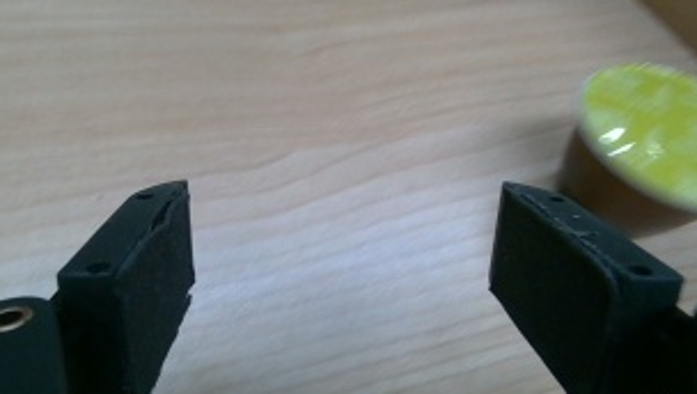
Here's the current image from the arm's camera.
The z-distance from the camera to point column 179, row 385 is 12 cm.
Looking through the camera, point column 622, row 340 is about 7 cm away.
The direct distance between point column 397, row 35 and point column 601, row 24 works out to 10 cm.
From the lens, point column 601, row 24 is about 24 cm away.
